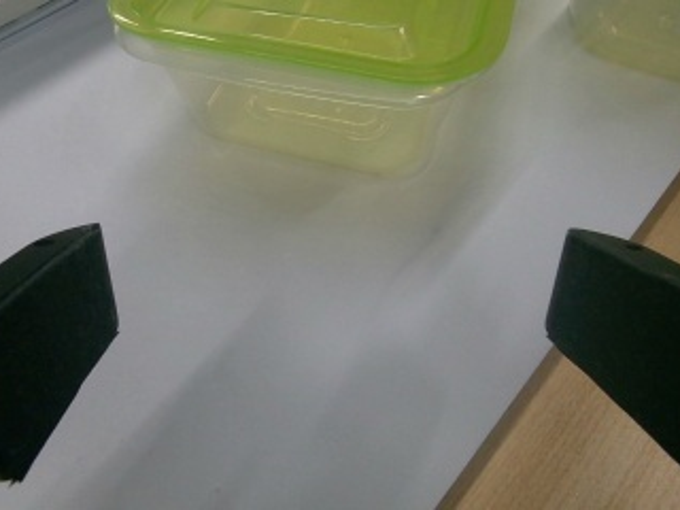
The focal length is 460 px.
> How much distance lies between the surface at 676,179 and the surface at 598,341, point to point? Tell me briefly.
Looks like 12.1 centimetres.
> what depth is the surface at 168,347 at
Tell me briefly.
Approximately 12.6 centimetres.
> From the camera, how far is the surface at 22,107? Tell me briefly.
Roughly 17.4 centimetres.
